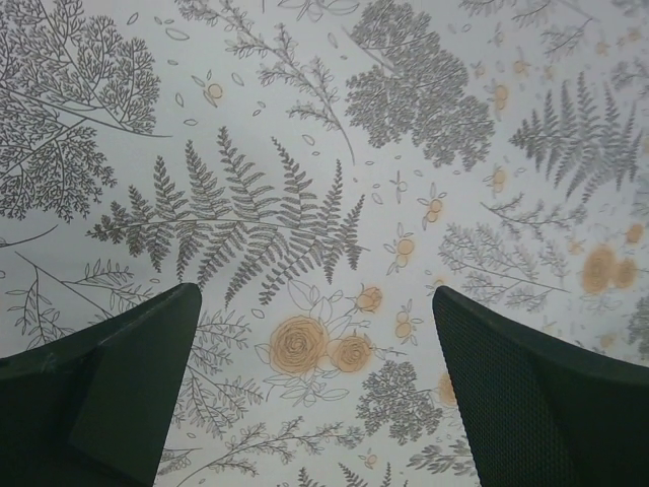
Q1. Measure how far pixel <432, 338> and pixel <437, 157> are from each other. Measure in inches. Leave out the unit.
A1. 5.2

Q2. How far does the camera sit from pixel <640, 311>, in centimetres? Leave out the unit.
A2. 39.5

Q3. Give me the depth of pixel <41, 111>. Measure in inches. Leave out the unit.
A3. 7.3

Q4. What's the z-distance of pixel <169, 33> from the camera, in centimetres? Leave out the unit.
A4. 20.0

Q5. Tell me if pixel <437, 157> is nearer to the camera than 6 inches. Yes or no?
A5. no

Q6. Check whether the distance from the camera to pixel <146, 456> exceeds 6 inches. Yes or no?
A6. no

